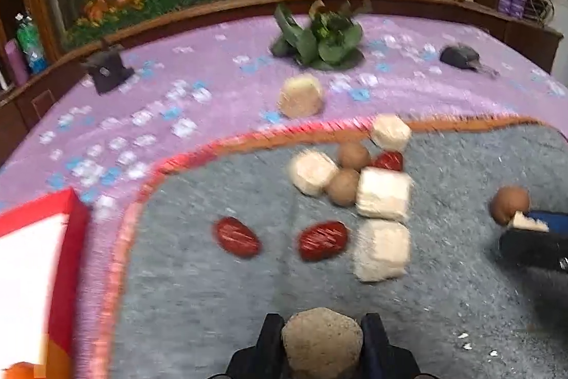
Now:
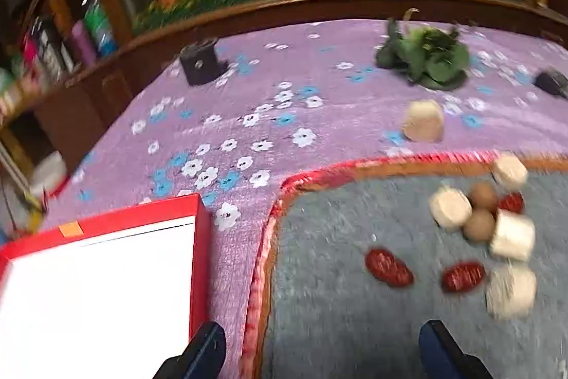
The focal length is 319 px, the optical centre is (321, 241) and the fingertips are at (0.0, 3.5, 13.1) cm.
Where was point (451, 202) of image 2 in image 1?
[311, 165]
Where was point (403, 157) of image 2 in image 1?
[271, 131]
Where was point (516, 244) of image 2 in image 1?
[387, 200]
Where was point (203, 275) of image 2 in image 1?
[71, 265]
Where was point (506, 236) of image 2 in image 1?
[373, 193]
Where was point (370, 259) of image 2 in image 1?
[218, 231]
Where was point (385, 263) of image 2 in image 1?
[233, 233]
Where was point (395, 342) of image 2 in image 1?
[238, 316]
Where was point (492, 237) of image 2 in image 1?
[357, 195]
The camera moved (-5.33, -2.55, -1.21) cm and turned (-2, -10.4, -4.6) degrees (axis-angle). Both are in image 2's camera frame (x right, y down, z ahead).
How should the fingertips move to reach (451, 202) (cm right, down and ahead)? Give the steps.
In image 1: (311, 165)
Lens distortion: too large to triangulate
Depth by eye ≈ 19.3 cm
Right of the camera ≈ 8.4 cm
Down from the camera ≈ -2.5 cm
Offset = (right, down, depth) - fingertips = (8.4, -2.5, 19.3) - (0.0, 3.5, 13.1) = (8.4, -6.0, 6.2) cm
Between the fingers? no
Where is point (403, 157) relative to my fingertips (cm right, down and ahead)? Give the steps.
In image 1: (271, 131)
Lens distortion: too large to triangulate
Depth by eye ≈ 23.9 cm
Right of the camera ≈ 6.4 cm
Down from the camera ≈ -6.6 cm
Offset = (right, down, depth) - fingertips = (6.4, -6.6, 23.9) - (0.0, 3.5, 13.1) = (6.4, -10.1, 10.8) cm
Between the fingers? no
